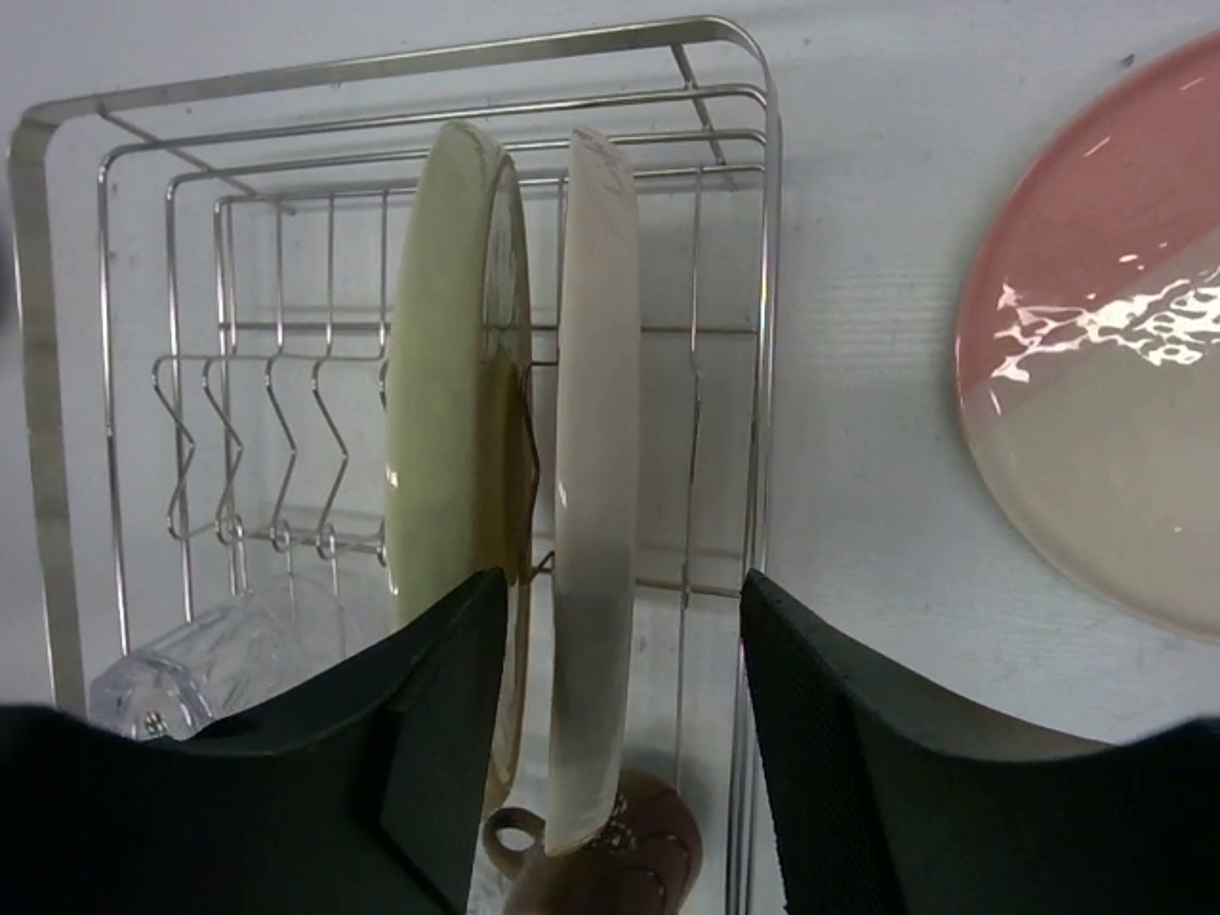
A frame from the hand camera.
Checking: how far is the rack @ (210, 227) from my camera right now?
41 centimeters.
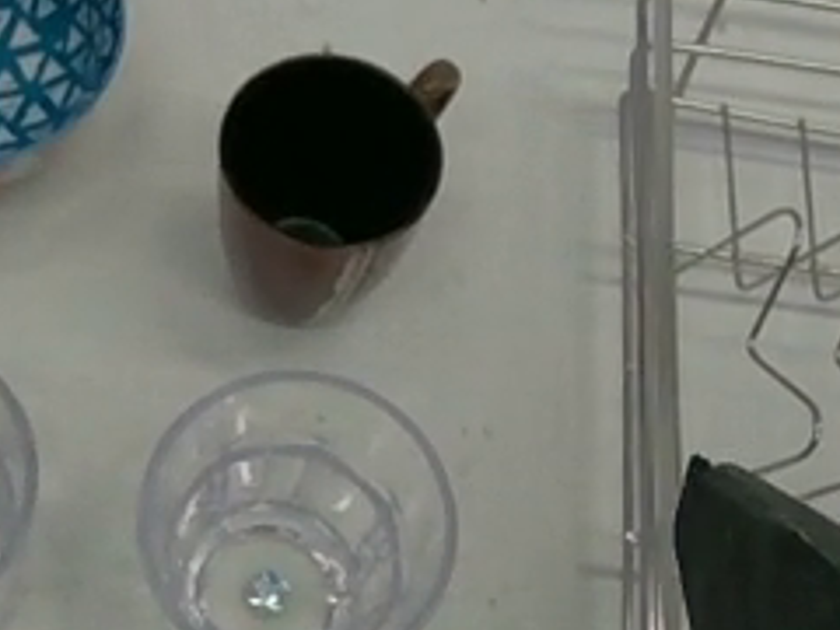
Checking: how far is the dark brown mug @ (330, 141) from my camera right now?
44 centimeters.
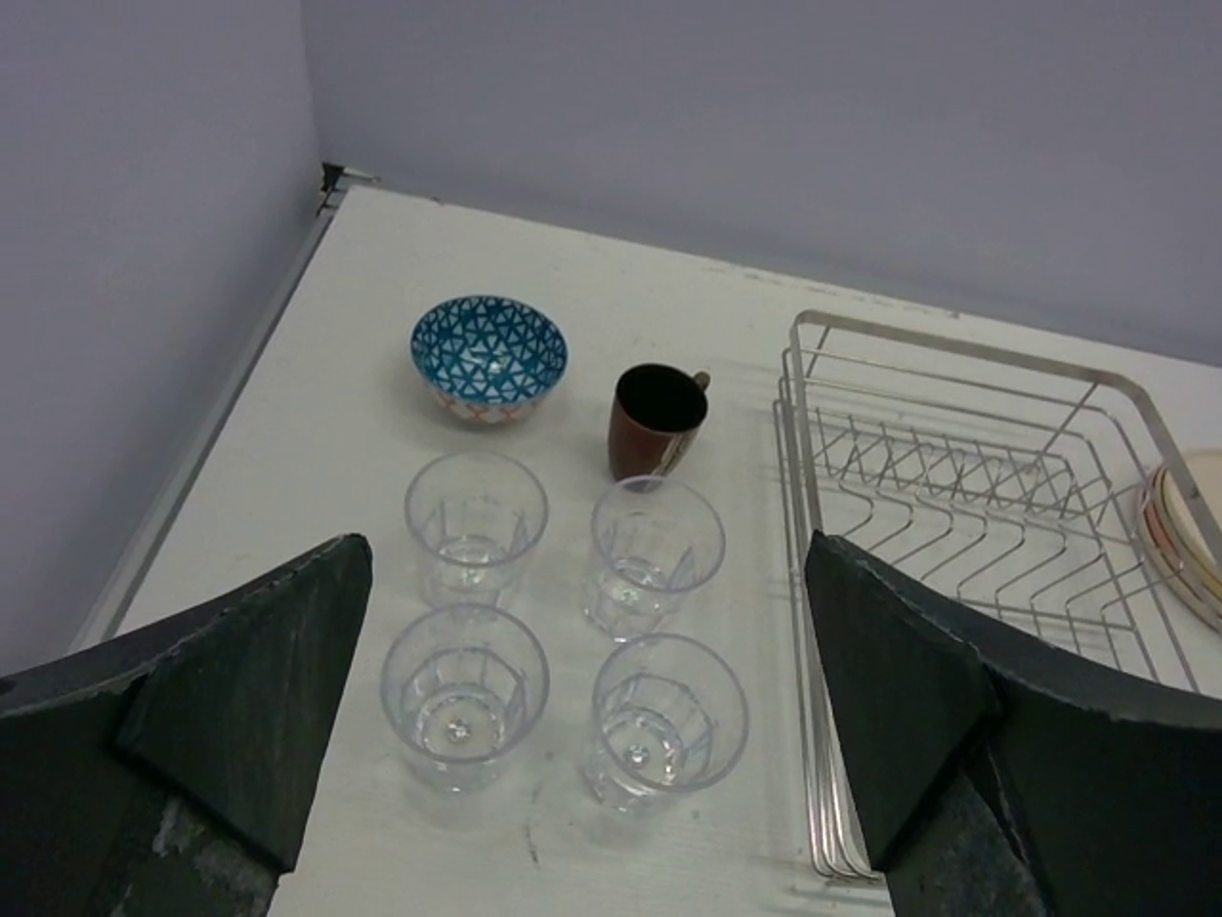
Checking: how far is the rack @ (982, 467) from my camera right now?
67 centimeters.
